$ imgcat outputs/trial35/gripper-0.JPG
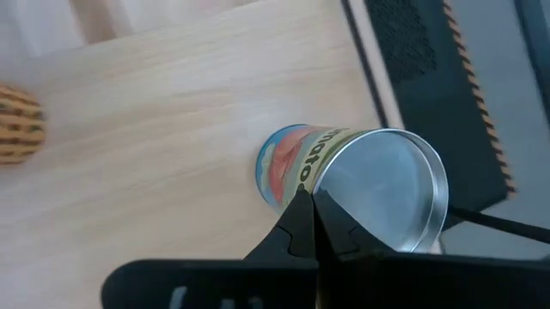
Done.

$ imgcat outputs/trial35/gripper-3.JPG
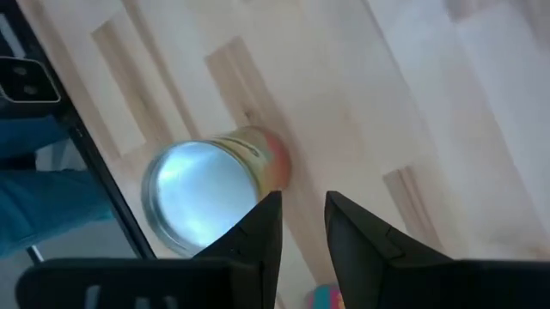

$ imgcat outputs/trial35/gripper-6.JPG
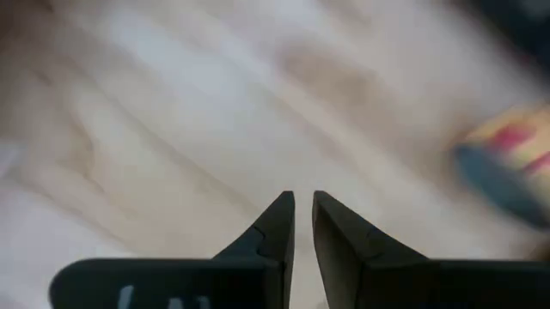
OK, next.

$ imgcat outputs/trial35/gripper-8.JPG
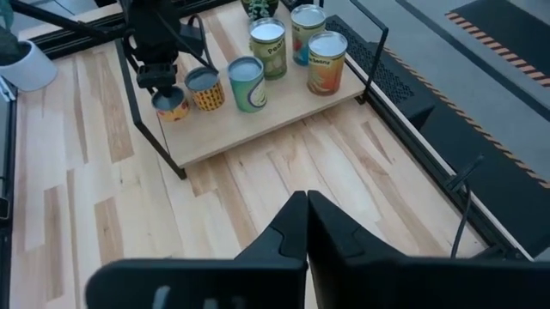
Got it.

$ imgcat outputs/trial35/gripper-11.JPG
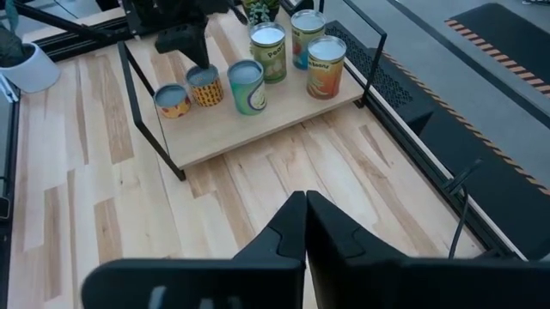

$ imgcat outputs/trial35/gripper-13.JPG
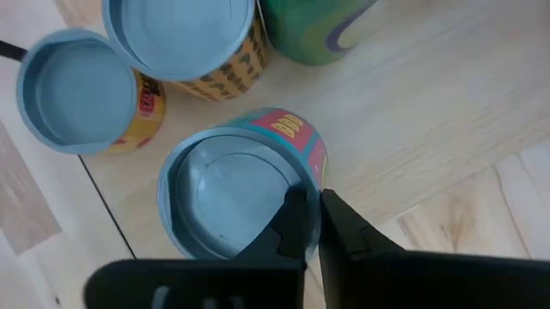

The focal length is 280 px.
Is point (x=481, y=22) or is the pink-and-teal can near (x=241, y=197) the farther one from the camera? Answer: Point (x=481, y=22).
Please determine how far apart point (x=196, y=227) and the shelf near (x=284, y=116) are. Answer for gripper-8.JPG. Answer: It comes to 258 millimeters.
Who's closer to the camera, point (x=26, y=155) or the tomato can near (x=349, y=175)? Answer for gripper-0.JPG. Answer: The tomato can near (x=349, y=175) is closer to the camera.
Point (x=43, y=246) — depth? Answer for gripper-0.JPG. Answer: Somewhere near 202 millimeters.
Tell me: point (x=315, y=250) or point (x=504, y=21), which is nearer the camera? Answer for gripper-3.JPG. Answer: Point (x=504, y=21) is the nearer one.
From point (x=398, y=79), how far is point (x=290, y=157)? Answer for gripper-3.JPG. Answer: approx 101 millimeters
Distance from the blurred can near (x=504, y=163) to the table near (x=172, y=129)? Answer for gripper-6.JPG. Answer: About 219 millimeters.
